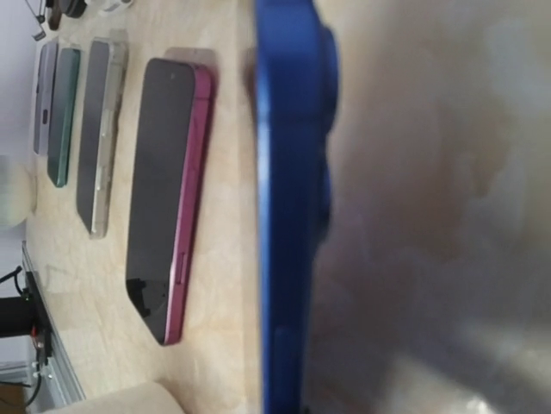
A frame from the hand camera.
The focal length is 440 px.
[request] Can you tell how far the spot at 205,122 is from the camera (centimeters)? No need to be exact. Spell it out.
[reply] nineteen centimetres
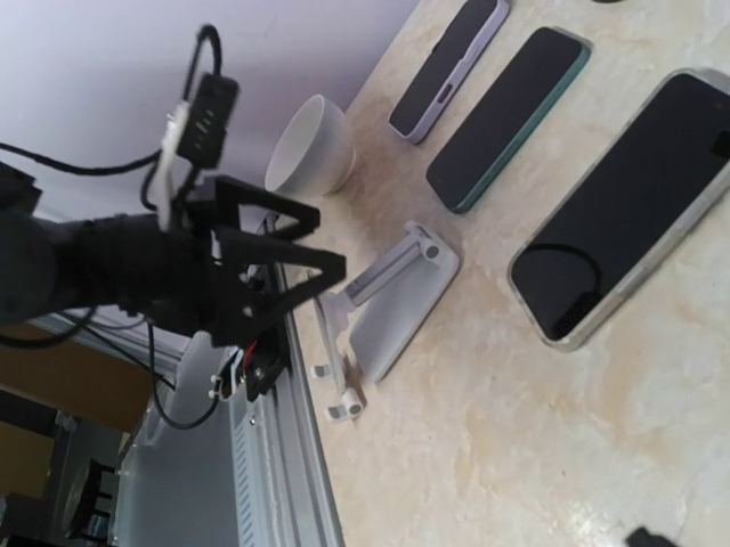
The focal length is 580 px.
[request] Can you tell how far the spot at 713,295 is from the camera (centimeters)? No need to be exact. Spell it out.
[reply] twenty-two centimetres
